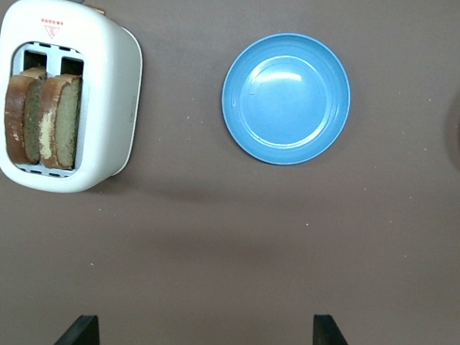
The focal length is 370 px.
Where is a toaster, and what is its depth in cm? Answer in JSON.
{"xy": [61, 35], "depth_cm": 39.9}
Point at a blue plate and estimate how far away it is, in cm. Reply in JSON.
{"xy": [286, 88], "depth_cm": 57.1}
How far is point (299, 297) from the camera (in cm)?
66.0
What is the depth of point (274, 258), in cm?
64.2
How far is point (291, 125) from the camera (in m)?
0.584
